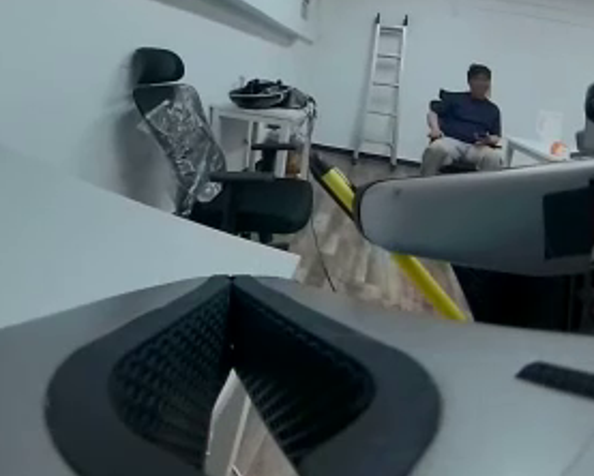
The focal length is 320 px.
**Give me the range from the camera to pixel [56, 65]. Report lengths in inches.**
31.8in

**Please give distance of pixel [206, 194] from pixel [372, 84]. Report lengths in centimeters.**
306.5cm

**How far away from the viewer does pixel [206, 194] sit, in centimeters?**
141.0cm

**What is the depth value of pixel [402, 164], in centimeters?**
401.3cm

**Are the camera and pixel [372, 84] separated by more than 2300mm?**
Yes

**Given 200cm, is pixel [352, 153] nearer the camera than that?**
No

